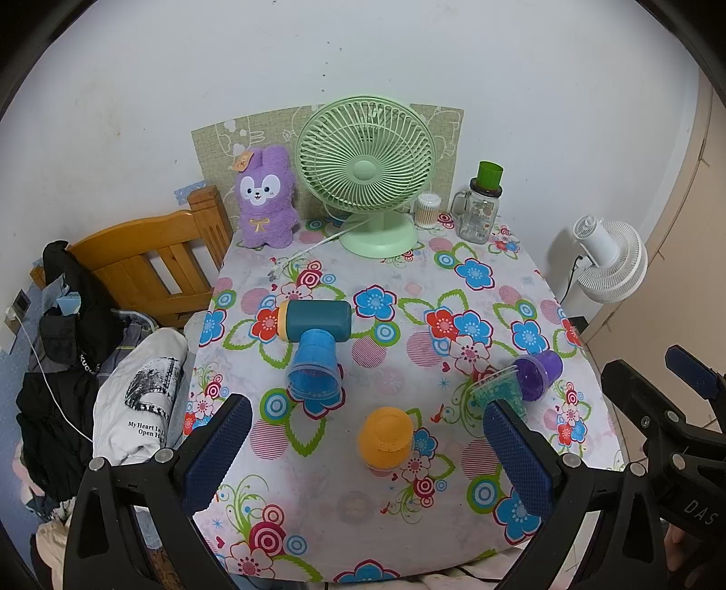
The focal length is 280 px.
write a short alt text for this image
Black robot grippers in front of a floral-covered table holding cups, a fan and a plush toy.

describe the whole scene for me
A table with a flowery cloth stands against a white wall, with several colorful cups and containers spread across it. A green fan, a purple plush toy and a glass jar sit along the back edge. Clothes and a dark bag are piled by a wooden backrest on the left, a white fan is on the right, and black gripper parts show in the foreground.

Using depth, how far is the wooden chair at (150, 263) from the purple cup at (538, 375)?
98 cm

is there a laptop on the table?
No, no laptop there.

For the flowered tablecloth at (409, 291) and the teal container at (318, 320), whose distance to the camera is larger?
The flowered tablecloth

